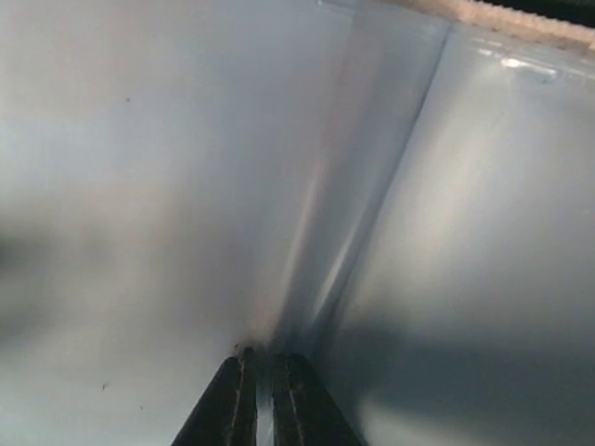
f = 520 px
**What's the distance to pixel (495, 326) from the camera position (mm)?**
approximately 75 mm

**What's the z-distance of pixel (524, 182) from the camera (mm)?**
approximately 70 mm

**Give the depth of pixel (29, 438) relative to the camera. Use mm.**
approximately 101 mm

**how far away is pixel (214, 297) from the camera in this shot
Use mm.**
approximately 93 mm

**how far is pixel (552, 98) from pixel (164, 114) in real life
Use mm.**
approximately 55 mm

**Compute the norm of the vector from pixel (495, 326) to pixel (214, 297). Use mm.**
approximately 46 mm

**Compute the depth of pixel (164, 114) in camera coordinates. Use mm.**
approximately 81 mm

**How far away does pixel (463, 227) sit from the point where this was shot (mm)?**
approximately 75 mm

